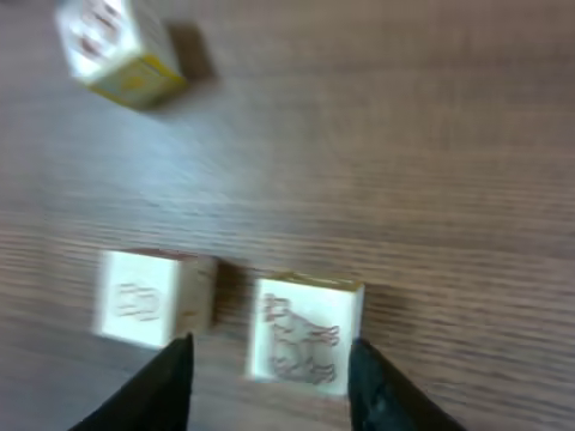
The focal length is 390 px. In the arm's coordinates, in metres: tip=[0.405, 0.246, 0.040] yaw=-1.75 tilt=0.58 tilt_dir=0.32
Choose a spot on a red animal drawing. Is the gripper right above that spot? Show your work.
Red animal drawing: at (302, 341)
Going straight down, the gripper lands at: (290, 338)
Gap right in the picture: about 0.004 m
Gap up in the picture: about 0.000 m
Picture right, in the arm's axes = (cos(yaw), sin(yaw)) = (cos(-1.75), sin(-1.75)) = (-0.178, -0.984)
Picture up, in the arm's axes = (-sin(yaw), cos(yaw)) = (0.984, -0.178)
Move = gap right * picture right + gap up * picture up = 0.004 * (-0.178, -0.984) + 0.000 * (0.984, -0.178) = (-0.001, -0.004) m
Target = tip + move = (0.405, 0.246) + (-0.001, -0.004) = (0.404, 0.242) m
Length of the move = sqrt((-0.001)^2 + (-0.004)^2) = 0.004 m
Lined up (within 0.02 m)? 0.004 < 0.02, so yes
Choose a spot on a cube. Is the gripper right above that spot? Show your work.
Cube: at (307, 307)
Going straight down, the gripper lands at: (290, 338)
Gap right in the picture: about 0.005 m
Gap up in the picture: about 0.010 m
Picture right, in the arm's axes = (cos(yaw), sin(yaw)) = (cos(-1.75), sin(-1.75)) = (-0.178, -0.984)
Picture up, in the arm's axes = (-sin(yaw), cos(yaw)) = (0.984, -0.178)
Move = gap right * picture right + gap up * picture up = 0.005 * (-0.178, -0.984) + 0.010 * (0.984, -0.178) = (0.009, -0.007) m
Target = tip + move = (0.405, 0.246) + (0.009, -0.007) = (0.414, 0.239) m
Length of the move = sqrt(0.009^2 + (-0.007)^2) = 0.011 m
Lined up (within 0.02 m)? 0.011 < 0.02, so yes
